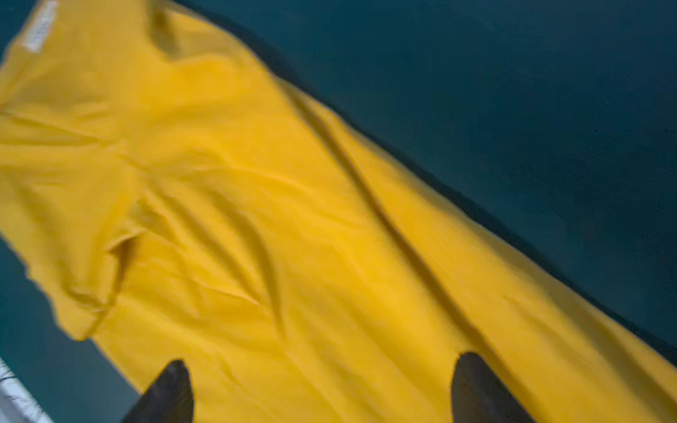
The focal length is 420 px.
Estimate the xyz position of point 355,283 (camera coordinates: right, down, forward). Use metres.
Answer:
(0.009, 0.038, 0.262)

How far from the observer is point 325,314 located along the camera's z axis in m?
0.265

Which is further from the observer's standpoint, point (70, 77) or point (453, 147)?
point (70, 77)

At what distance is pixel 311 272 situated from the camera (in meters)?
0.269

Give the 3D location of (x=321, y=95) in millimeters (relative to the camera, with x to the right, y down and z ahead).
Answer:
(-12, -74, 276)

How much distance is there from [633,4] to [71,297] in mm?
401

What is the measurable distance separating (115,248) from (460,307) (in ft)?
0.774

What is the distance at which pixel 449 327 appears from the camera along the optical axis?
0.247 meters

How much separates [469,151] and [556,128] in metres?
0.048

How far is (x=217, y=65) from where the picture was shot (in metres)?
0.288

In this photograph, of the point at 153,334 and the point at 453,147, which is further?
the point at 153,334

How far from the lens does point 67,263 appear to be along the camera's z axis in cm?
31.4

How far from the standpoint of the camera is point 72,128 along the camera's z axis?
1.055ft

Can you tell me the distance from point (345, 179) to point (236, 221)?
7.8 cm

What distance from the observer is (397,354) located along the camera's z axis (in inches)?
10.03

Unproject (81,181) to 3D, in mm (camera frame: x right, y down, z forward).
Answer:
(-199, -22, 316)

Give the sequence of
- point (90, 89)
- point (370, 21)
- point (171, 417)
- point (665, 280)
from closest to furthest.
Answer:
point (171, 417) < point (665, 280) < point (370, 21) < point (90, 89)

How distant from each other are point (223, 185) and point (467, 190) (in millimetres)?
157

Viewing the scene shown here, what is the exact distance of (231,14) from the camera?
296mm

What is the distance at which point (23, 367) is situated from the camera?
32.1 cm

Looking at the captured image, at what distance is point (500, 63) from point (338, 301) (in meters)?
0.165

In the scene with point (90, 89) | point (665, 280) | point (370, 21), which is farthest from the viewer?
point (90, 89)

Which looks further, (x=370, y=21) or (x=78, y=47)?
(x=78, y=47)
